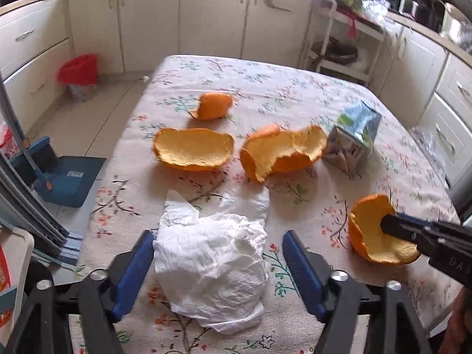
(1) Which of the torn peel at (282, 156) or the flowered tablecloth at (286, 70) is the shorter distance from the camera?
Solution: The torn peel.
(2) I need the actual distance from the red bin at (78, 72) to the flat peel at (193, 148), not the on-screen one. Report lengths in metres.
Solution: That's roughly 1.187 metres.
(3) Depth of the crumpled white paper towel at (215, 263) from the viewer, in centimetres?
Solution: Roughly 10.7 centimetres from the viewpoint.
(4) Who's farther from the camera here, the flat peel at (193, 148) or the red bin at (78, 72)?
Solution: The red bin.
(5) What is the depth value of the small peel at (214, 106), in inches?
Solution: The depth is 8.6 inches.
